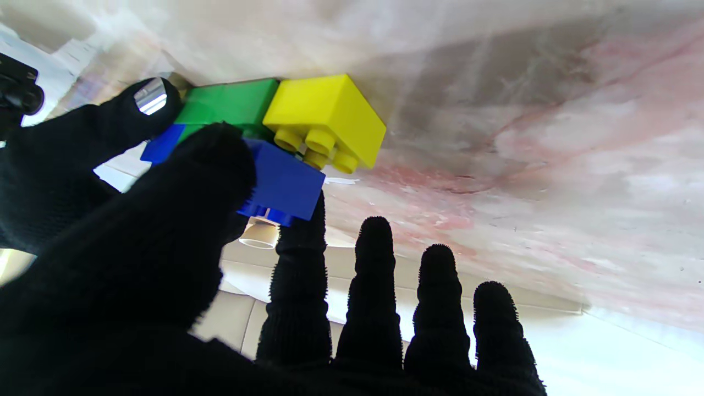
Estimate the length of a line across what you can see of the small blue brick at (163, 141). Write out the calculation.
Actual size: about 2.0 cm
Endpoints: (150, 161), (175, 124)
Size in pixels = sqrt((175 - 150)^2 + (161 - 124)^2) = 45 px
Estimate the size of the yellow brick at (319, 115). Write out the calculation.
Actual size: about 4.4 cm
Endpoints: (275, 94), (380, 145)
Size in pixels = sqrt((380 - 275)^2 + (145 - 94)^2) = 117 px
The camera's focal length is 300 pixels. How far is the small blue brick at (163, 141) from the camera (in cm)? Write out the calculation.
Distance = focal length * actual size / size in pixels = 300 * 2.0 / 45 = 13.3 cm
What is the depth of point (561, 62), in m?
0.073
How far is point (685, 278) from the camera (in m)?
0.186
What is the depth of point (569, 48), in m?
0.069
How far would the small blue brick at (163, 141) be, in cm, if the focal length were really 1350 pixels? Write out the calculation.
Distance = focal length * actual size / size in pixels = 1350 * 2.0 / 45 = 60.0 cm
